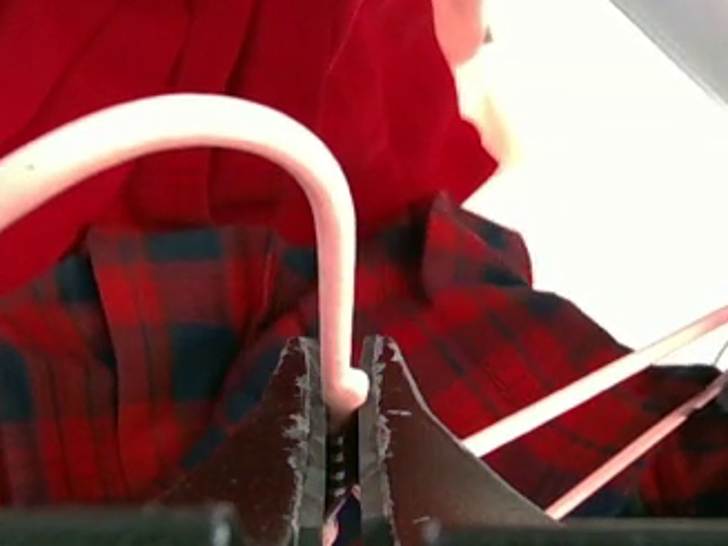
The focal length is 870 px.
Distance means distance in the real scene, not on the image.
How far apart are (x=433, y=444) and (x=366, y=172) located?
0.457 meters

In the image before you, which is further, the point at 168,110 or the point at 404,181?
the point at 404,181

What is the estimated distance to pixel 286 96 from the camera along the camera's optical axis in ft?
1.459

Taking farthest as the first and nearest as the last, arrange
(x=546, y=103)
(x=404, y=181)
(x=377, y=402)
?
(x=546, y=103)
(x=404, y=181)
(x=377, y=402)

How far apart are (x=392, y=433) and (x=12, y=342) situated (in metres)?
0.385

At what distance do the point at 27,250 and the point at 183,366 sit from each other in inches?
4.93

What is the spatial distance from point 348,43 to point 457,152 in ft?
0.517

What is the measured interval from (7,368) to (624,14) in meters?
0.607

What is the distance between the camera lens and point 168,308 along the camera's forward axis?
46.8 cm

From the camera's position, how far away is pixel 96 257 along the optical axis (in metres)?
0.470

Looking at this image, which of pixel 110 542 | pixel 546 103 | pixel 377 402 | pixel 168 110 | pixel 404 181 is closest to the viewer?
pixel 110 542

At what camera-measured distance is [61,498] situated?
42.1 centimetres

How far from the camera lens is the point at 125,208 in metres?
0.515

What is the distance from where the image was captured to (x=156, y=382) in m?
0.455

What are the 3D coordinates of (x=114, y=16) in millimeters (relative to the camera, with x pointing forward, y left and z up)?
(489, 142, 145)

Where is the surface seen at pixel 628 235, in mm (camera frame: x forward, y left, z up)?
(647, -197, 28)

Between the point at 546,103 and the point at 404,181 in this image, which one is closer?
the point at 404,181

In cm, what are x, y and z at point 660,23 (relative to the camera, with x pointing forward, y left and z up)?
(78.9, -27.0, 22.8)

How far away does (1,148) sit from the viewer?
503 millimetres

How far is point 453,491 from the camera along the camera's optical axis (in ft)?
0.275

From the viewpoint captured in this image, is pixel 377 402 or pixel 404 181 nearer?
pixel 377 402

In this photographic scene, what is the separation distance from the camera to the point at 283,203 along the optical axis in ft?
1.700

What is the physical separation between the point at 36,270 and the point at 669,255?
44.3cm
